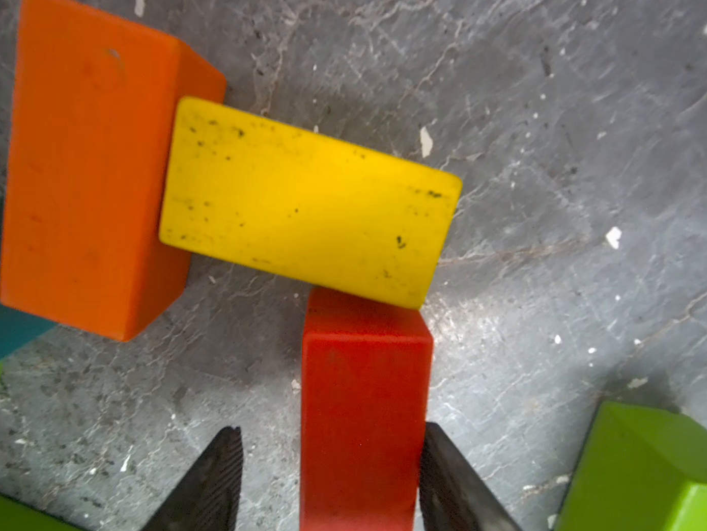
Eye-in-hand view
- How far is pixel [377, 35] from me, looking through this camera? Measure in metres. A rough figure will do.
= 0.09
- Can you tell me whether pixel [88, 81] or pixel [355, 66] is closer to the camera?
= pixel [88, 81]
- How far does the camera sit from pixel [384, 521]? Measure in metres. A rough figure will do.
= 0.09
- How far into the scene is pixel [358, 242], counting from the camera? Measure in metres. A rough figure will do.
= 0.07
- Compute the depth of pixel [181, 287] in camera coordinates. Measure in metres. A rough figure will do.
= 0.10
- Depth estimate for pixel [509, 79], please. Measure in metres. A rough figure will do.
= 0.09
